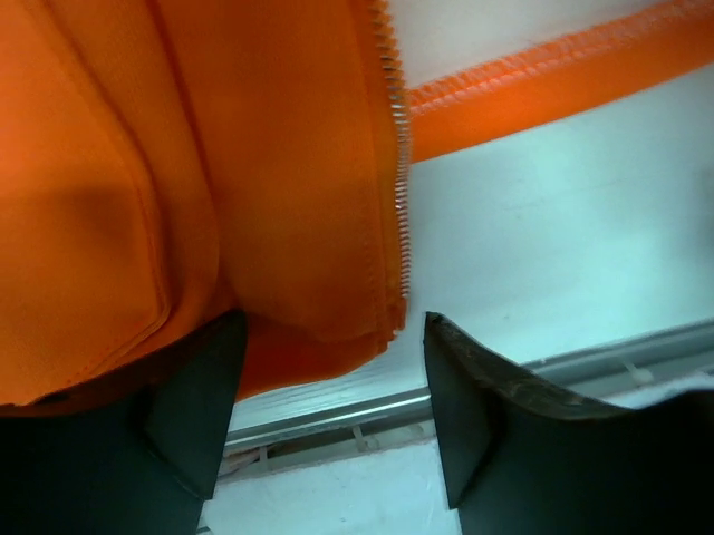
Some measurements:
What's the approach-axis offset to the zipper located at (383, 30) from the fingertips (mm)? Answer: 22 millimetres
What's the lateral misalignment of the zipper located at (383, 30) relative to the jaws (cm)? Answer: Right 1.3 centimetres
